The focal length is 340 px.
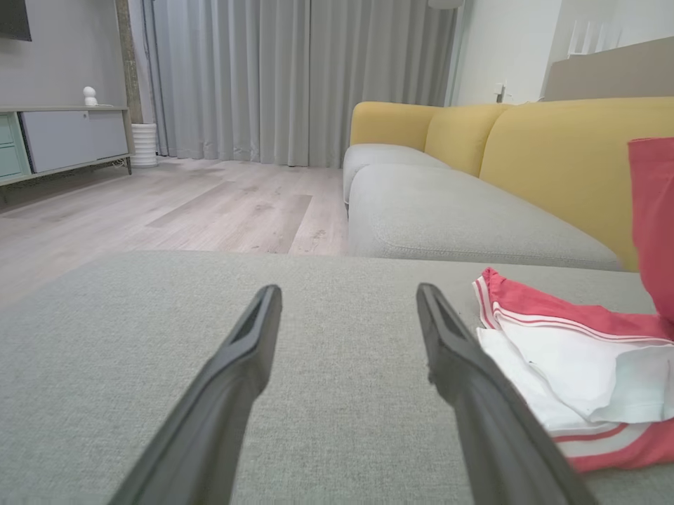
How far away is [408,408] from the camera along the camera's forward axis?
0.230 metres

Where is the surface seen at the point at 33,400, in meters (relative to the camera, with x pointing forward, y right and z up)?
(0.227, -0.208, -0.101)

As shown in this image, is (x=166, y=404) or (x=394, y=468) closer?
(x=394, y=468)

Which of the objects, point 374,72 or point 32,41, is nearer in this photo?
point 32,41

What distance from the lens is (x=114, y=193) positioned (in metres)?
2.172

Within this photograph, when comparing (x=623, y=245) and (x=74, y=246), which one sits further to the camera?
(x=74, y=246)

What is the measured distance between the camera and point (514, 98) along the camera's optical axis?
197.4 cm

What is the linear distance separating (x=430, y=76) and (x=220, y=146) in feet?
7.413

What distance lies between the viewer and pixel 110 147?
248.2 cm

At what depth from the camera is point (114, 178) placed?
8.494 ft

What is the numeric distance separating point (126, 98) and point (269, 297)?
3.755 metres

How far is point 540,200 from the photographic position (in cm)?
109.0

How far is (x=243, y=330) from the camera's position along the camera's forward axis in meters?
0.086

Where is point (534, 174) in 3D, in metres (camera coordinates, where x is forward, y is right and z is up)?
(1.144, 0.671, 0.266)

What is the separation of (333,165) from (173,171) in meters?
1.565

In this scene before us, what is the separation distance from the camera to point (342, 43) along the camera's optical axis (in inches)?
130.58

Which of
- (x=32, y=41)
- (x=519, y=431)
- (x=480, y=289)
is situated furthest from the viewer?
(x=32, y=41)

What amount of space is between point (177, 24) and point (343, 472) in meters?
4.164

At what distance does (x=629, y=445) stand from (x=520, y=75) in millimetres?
2227

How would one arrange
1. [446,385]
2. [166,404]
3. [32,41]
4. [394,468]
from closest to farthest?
1. [446,385]
2. [394,468]
3. [166,404]
4. [32,41]

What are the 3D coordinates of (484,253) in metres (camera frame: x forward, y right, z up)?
(0.659, 0.288, -0.002)

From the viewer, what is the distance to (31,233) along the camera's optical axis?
4.829 ft

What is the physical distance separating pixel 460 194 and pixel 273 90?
119.92 inches
